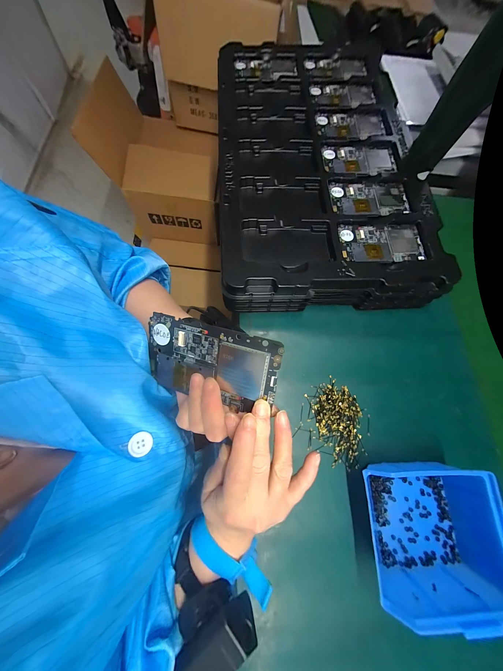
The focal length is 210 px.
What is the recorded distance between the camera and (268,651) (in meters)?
0.227

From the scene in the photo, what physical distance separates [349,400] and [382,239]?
0.244m

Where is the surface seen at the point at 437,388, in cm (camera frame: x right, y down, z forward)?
(27.5, 7.8, 31.5)

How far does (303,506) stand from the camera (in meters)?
0.269

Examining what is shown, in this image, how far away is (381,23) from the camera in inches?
20.63

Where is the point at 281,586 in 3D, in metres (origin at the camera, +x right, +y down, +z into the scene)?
(0.034, 0.286, 0.243)

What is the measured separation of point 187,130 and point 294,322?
3.225 feet

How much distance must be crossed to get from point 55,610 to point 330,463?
0.878ft

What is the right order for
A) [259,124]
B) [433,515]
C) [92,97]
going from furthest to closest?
[92,97] → [259,124] → [433,515]

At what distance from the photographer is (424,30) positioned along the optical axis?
53.4 cm

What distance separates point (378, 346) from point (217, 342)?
0.274 metres

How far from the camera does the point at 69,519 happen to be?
0.150 meters

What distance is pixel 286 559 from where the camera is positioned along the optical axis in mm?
252

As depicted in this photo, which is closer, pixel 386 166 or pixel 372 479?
pixel 372 479

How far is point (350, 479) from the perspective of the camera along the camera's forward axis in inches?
10.87

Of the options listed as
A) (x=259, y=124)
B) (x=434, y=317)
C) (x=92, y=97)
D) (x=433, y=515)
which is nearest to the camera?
(x=433, y=515)

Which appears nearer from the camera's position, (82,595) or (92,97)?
(82,595)

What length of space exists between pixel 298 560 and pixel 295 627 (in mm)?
62

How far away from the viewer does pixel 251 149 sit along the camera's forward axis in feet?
1.212

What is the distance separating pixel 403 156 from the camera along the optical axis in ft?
1.267

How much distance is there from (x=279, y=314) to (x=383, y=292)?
5.94 inches

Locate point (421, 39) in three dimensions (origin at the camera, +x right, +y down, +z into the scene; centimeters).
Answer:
(42.7, -74.6, 53.8)
